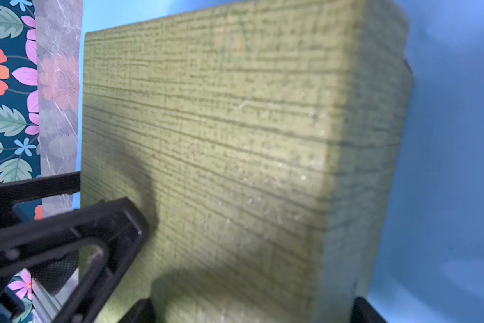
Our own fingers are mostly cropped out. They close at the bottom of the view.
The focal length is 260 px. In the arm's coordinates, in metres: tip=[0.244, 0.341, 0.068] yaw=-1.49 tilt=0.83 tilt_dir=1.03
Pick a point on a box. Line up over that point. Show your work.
Box: at (222, 117)
Spot straight below the gripper: (247, 310)
Error right in the image ≈ 0.011 m (measured parallel to the ground, though from here the point appears left of the landing spot)
Error up in the image ≈ 0.061 m
Image right, in the arm's axes = (cos(yaw), sin(yaw)) = (cos(-1.49), sin(-1.49)) = (0.081, -0.997)
Image up, in the arm's axes = (-sin(yaw), cos(yaw)) = (0.997, 0.081)
Move = error right × image right + error up × image up = 0.011 × (0.081, -0.997) + 0.061 × (0.997, 0.081) = (0.062, -0.006) m
Target = tip + move = (0.244, 0.341) + (0.062, -0.006) = (0.306, 0.335) m
Length of the move = √(0.062² + (-0.006)²) = 0.062 m
Lined up before the move (within 0.02 m)? 0.062 ≥ 0.02, so no
